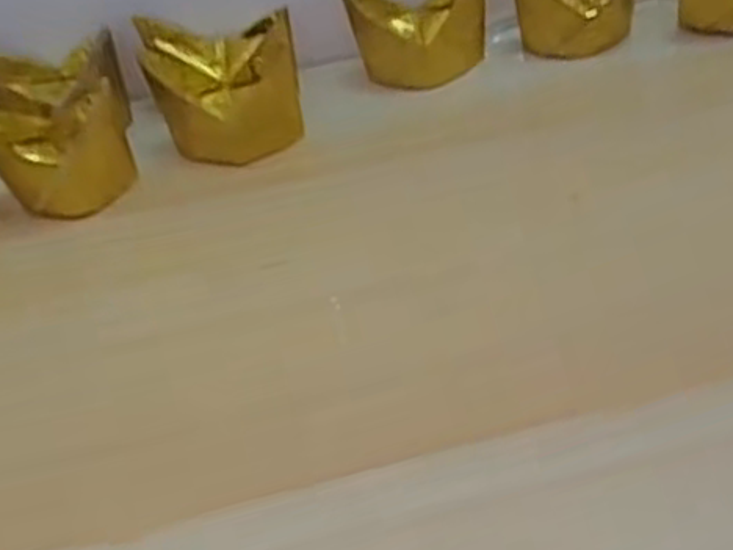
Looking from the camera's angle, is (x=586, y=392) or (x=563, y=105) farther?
(x=563, y=105)

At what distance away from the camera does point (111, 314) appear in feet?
1.28

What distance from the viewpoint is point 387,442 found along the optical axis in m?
0.37

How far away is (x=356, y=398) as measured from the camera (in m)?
0.38

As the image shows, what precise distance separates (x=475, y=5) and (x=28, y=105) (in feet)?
0.60

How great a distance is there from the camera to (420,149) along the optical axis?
1.332 feet

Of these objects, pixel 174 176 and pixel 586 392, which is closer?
pixel 586 392

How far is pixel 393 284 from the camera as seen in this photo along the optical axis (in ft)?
1.27

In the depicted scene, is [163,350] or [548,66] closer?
[163,350]

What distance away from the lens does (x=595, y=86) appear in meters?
0.41

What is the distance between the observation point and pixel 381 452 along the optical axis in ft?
1.21

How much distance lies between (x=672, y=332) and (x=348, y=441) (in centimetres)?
12.2

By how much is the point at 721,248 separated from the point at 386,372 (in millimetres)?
131

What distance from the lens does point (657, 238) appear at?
0.37m

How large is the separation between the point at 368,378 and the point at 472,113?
115 millimetres

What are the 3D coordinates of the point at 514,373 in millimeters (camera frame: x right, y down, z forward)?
(55, 37, 377)

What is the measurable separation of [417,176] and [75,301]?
133 millimetres

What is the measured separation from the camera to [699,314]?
358 millimetres

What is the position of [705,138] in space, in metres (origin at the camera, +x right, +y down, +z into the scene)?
(0.131, -0.053, 0.380)

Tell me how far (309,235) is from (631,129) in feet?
0.43

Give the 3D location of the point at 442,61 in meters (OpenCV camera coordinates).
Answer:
(0.032, -0.088, 0.417)
